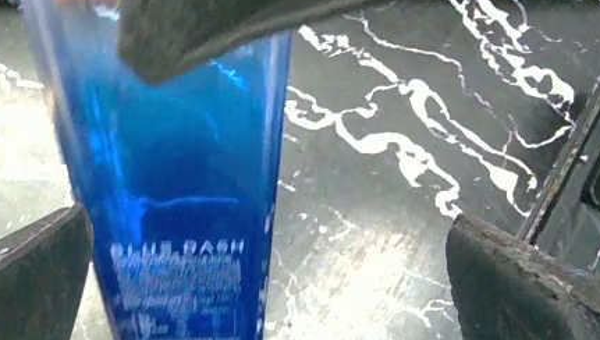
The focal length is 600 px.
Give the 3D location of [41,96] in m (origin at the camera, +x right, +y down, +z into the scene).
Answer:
(-0.150, -0.042, 0.339)

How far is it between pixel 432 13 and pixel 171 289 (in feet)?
0.925

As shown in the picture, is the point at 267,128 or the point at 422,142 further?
the point at 422,142

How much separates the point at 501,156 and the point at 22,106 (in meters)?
0.295

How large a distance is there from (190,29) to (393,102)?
11.00 inches

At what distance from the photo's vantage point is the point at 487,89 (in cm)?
40.2

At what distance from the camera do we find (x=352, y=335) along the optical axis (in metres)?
0.344

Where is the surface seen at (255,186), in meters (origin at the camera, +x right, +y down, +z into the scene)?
(-0.014, 0.005, 0.184)

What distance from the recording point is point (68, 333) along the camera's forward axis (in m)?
0.137

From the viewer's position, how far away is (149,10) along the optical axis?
11.5 cm

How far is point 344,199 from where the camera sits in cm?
36.3

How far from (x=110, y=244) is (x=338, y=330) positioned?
7.38 inches

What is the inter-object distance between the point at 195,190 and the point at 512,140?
277mm

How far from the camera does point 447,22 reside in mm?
409

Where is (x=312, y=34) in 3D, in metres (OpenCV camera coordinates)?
(0.008, -0.087, 0.386)

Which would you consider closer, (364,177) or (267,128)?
(267,128)

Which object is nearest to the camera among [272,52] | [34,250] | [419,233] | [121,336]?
[34,250]

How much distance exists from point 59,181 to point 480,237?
0.266m

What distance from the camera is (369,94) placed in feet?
1.258

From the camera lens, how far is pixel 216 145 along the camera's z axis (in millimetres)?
169

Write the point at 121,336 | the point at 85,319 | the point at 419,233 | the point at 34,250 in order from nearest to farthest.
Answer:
1. the point at 34,250
2. the point at 121,336
3. the point at 85,319
4. the point at 419,233

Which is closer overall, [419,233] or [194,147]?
[194,147]

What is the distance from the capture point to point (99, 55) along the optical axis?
0.144 metres
